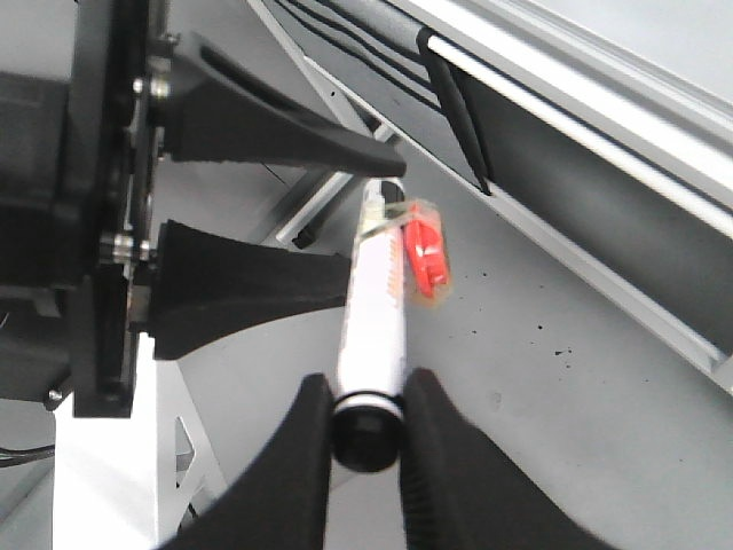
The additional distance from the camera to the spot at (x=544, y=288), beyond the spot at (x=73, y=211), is 924 mm.
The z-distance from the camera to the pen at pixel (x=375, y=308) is 126 mm.
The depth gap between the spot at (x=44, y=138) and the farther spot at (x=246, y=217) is 1070 mm.
